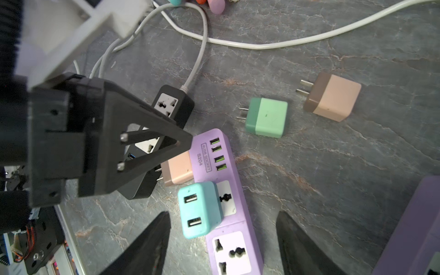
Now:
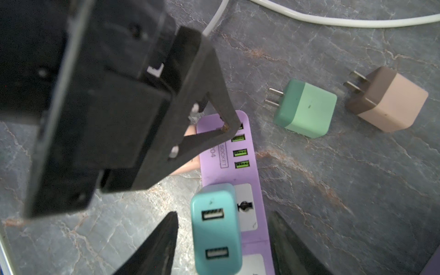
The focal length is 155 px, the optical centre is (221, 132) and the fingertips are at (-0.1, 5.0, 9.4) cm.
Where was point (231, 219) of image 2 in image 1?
[201, 200]
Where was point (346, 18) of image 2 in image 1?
[295, 38]
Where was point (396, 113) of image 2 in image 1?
[336, 106]
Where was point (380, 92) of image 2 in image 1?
[320, 92]
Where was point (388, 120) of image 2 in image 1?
[333, 112]
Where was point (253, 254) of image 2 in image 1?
[235, 231]
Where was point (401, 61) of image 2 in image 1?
[346, 60]
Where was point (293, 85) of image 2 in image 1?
[252, 102]
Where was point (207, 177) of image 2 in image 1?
[198, 180]
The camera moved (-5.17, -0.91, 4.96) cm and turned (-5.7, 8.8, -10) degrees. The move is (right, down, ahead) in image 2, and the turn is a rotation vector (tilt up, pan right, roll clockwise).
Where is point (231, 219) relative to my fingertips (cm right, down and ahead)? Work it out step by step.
Match in image 1: (201, 200)
Lens distortion: small
Without the rotation = (201, 200) rotated by (5.7, -8.8, 10) degrees = (167, 178)
Shift in x = 167 - 231 = -64 px
Pixels from centre = 167 - 221 = -54 px
Depth = (focal length * move right - pixels from centre * move ahead) / shift = (155 * (-5.17) - (-54) * 4.96) / (-64) = (-801.35 - (-267.84)) / (-64) = -533.51 / (-64) = 8.3 cm
Right of the camera: about 0.5 cm
Down from the camera: about 4.4 cm
Offset = (right, down, depth) - fingertips = (0.5, 4.4, 8.3) - (-0.1, 5.0, 9.4) = (0.6, -0.6, -1.1) cm
Is that point where the fingertips would close? maybe
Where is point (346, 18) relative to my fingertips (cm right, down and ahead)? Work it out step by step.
Match in image 1: (295, 38)
Lens distortion: small
Without the rotation = (295, 38) rotated by (5.7, -8.8, 10) degrees = (287, 36)
Shift in x = 287 - 346 = -59 px
Pixels from centre = 287 - 221 = 66 px
Depth = (focal length * move right - pixels from centre * move ahead) / shift = (155 * (-5.17) - 66 * 4.96) / (-59) = (-801.35 - 327.36) / (-59) = -1128.71 / (-59) = 19.1 cm
Right of the camera: about 15.4 cm
Down from the camera: about -13.2 cm
Offset = (right, down, depth) - fingertips = (15.4, -13.2, 19.1) - (-0.1, 5.0, 9.4) = (15.5, -18.2, 9.7) cm
Is that point where the fingertips would close? no
